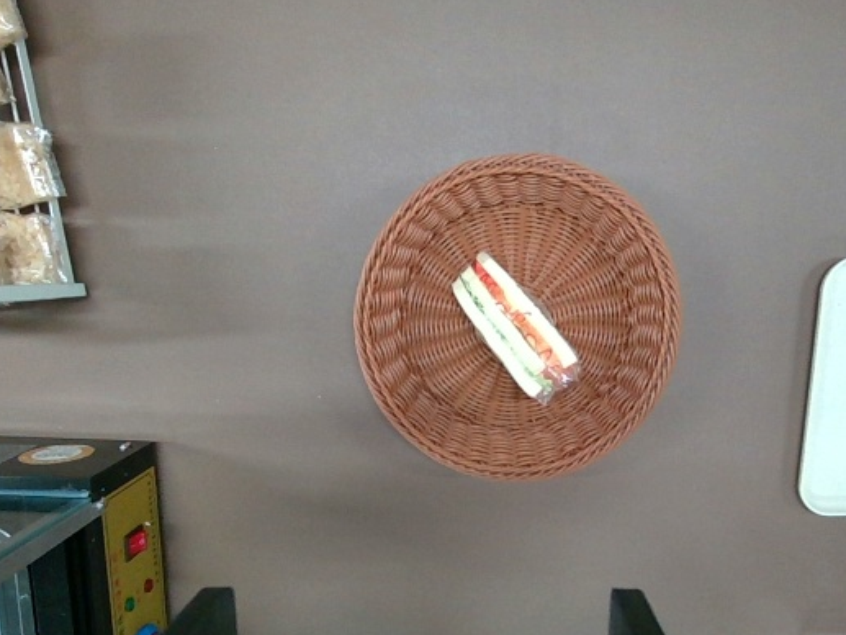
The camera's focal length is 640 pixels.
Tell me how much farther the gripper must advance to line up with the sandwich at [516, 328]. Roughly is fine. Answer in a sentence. Measured along the approach axis, the fingertips are short of the sandwich at [516, 328] by 0.38 m.
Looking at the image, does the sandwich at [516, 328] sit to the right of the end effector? yes
